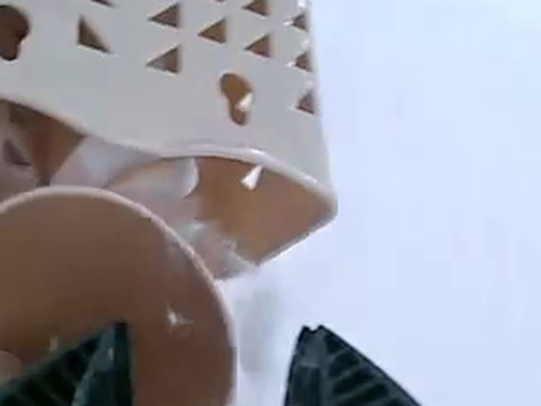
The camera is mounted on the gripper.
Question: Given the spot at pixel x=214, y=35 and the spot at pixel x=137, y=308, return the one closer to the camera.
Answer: The spot at pixel x=137, y=308 is nearer the lens.

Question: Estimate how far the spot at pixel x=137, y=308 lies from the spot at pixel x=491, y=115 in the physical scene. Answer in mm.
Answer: I'd say 251 millimetres.

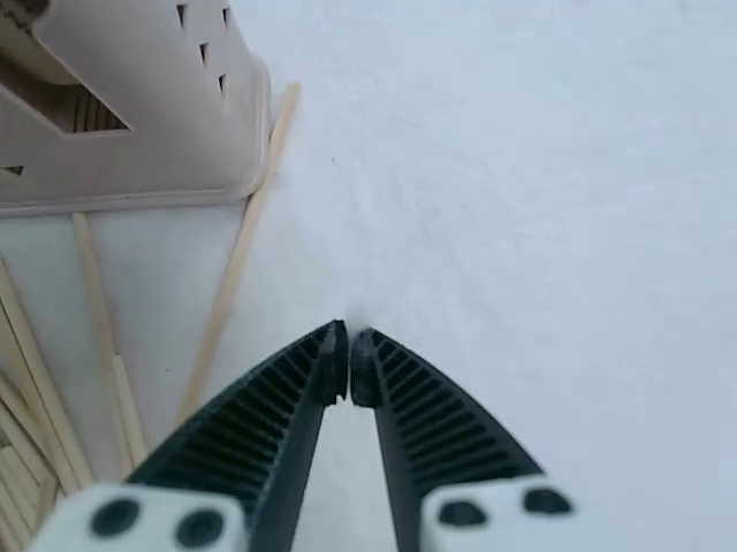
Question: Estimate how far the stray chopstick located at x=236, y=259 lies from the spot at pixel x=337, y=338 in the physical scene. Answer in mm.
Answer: I'd say 100 millimetres.

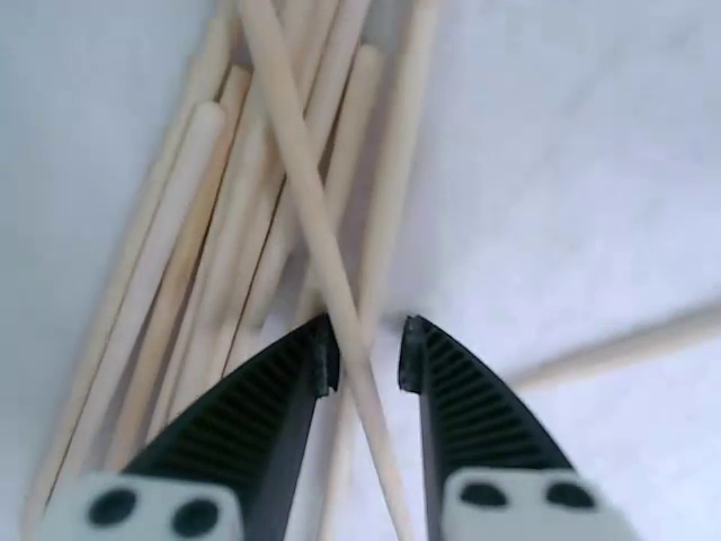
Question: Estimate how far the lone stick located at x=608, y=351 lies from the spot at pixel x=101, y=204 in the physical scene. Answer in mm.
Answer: I'd say 122 millimetres.

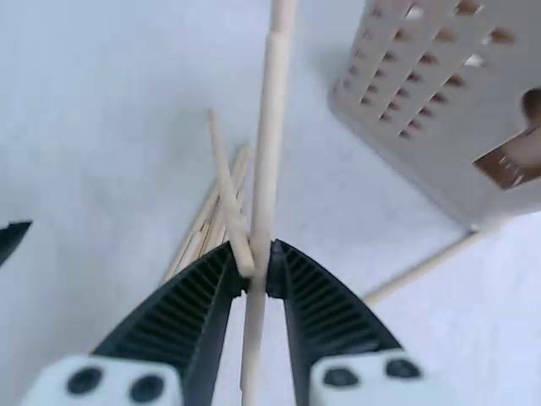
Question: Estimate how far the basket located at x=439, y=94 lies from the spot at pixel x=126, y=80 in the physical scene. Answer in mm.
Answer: I'd say 209 millimetres.

